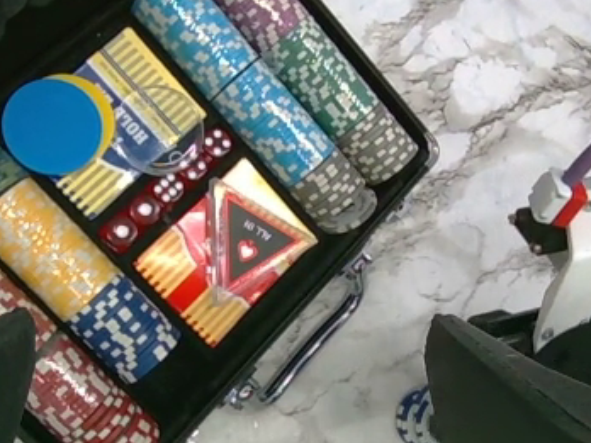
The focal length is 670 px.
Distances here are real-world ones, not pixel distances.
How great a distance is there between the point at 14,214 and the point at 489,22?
14.67 inches

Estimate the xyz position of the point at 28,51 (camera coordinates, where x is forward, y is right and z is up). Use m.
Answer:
(0.336, -0.137, 0.087)

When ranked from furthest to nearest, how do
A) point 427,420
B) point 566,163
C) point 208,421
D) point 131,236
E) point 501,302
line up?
1. point 566,163
2. point 501,302
3. point 427,420
4. point 208,421
5. point 131,236

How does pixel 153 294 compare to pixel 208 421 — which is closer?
pixel 153 294

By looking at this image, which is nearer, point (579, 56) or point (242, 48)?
point (242, 48)

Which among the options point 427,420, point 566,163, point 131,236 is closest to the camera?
point 131,236

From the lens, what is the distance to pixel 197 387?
1.186 feet

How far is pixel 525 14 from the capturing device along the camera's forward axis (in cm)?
52.7

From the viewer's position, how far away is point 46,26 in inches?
13.36

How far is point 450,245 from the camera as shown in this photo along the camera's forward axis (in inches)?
18.72

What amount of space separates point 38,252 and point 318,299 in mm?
182

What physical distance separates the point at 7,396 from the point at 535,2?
512 mm

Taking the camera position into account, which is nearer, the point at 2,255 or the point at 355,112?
the point at 2,255

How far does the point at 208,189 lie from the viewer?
1.250ft

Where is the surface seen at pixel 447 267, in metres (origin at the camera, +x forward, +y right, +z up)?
(0.472, 0.106, -0.033)

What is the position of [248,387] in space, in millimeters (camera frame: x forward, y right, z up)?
(376, -27, -95)

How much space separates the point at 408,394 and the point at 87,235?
236 millimetres

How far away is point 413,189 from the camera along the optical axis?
18.44 inches

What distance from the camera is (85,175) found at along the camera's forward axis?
0.352 m

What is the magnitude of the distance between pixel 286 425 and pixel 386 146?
0.183 meters

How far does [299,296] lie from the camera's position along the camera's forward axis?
1.247ft

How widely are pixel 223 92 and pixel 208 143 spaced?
0.030 meters

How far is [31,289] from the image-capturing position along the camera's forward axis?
0.330m
